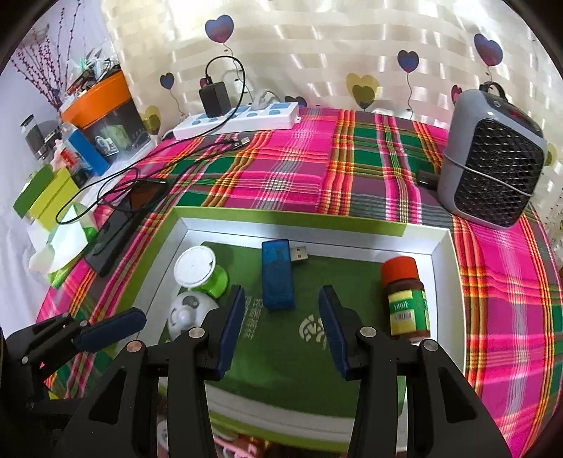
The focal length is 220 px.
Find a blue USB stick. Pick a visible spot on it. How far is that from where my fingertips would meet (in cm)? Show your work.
Where the fingertips would meet: at (282, 295), depth ≈ 12.9 cm
Blue USB stick: at (278, 293), depth ≈ 14.1 cm
Ahead = object depth - fingertip depth = 14.1 - 12.9 = 1.2 cm
Right of the fingertips ≈ -0.2 cm
Down from the fingertips ≈ 0.2 cm
Total distance = sqrt(ahead^2 + right^2 + down^2) = sqrt(1.2^2 + (-0.2)^2 + 0.2^2) = 1.2 cm
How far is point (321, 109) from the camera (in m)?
0.364
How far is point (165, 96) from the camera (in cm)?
38.0
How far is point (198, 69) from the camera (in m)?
0.352
